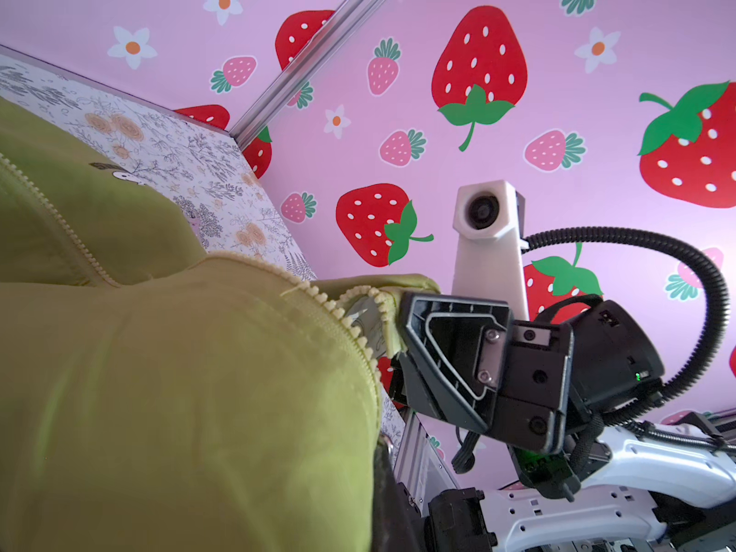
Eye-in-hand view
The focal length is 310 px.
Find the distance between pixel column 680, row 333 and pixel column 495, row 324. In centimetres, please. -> 65.0 centimetres
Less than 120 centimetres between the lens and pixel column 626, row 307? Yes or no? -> Yes
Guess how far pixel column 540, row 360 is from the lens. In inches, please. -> 6.3 inches
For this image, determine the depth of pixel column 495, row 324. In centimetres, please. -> 16.3 centimetres
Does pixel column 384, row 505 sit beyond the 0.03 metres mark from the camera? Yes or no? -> Yes
